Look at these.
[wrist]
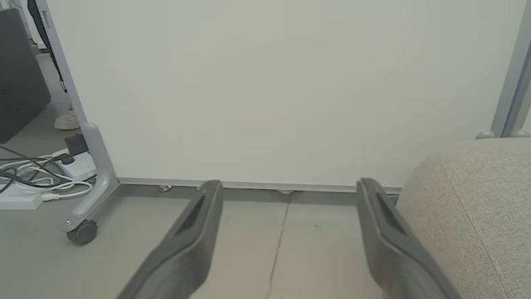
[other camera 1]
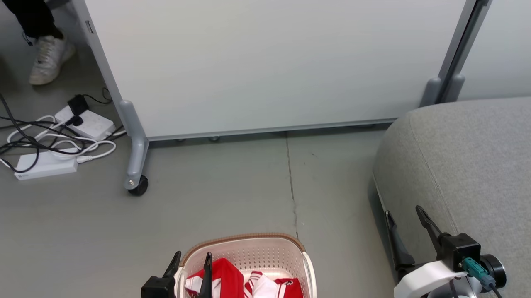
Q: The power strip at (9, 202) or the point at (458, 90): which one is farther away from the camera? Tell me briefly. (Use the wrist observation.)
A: The power strip at (9, 202).
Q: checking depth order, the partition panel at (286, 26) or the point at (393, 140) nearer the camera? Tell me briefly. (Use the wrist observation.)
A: The partition panel at (286, 26) is closer to the camera.
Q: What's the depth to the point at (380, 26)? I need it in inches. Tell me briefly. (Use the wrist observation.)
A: The point at (380, 26) sits about 24.4 inches away.
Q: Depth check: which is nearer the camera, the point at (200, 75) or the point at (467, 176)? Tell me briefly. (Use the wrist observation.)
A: Going with the point at (467, 176).
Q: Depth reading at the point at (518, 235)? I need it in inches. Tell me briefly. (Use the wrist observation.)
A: Maybe 11.2 inches.
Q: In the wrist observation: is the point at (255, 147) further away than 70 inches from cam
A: no
